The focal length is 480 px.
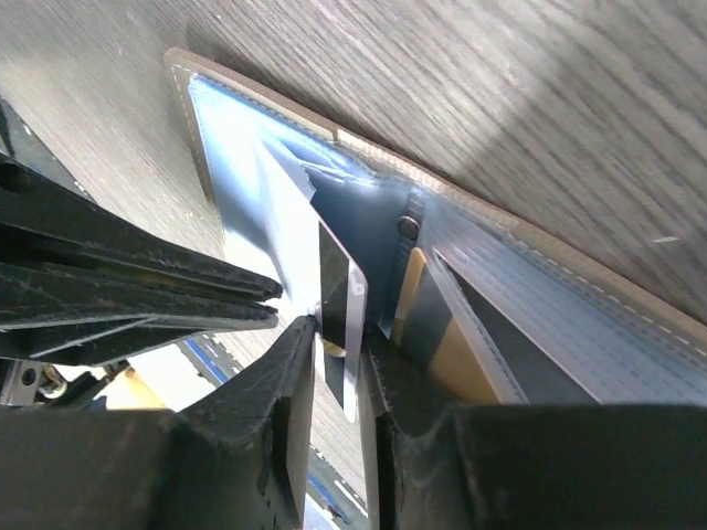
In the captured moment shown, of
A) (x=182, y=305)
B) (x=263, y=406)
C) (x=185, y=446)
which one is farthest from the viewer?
(x=182, y=305)

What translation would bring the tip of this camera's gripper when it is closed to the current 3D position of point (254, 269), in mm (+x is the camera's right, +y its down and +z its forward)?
(-29, -18, 20)

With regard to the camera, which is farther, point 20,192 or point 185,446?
point 20,192

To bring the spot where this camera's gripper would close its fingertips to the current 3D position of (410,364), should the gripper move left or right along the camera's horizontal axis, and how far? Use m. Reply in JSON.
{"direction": "right", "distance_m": 0.019}

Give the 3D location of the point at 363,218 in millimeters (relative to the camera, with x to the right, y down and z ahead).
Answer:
(2, -11, 113)

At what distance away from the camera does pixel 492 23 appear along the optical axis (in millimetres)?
74

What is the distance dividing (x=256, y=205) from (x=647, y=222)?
3.99 inches

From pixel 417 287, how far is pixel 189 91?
0.287 ft

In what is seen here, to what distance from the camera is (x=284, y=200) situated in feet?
0.41

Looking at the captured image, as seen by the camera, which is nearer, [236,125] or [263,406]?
[263,406]

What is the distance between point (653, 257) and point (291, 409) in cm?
6.7

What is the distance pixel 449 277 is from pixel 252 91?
0.07 m

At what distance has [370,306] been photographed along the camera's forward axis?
0.409 ft

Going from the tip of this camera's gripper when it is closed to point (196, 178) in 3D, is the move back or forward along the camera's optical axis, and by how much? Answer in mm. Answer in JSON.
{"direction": "forward", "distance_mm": 34}

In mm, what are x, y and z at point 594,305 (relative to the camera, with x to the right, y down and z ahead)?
(43, 7, 86)

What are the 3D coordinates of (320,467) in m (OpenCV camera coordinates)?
(-0.022, 0.136, 0.319)

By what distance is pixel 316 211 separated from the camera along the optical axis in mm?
116

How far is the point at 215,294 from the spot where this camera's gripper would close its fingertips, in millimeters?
39

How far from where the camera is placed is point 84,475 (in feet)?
0.10

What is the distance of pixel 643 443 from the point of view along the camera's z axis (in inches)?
1.32

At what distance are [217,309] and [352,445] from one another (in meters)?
0.14

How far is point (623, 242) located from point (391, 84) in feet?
0.17

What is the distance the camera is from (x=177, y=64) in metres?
0.14

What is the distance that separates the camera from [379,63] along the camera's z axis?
0.09m

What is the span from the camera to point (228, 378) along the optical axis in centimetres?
35.2

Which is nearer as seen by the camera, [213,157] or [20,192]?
[20,192]

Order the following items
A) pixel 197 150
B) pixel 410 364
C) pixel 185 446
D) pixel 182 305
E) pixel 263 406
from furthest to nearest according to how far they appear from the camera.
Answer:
pixel 197 150
pixel 182 305
pixel 410 364
pixel 263 406
pixel 185 446
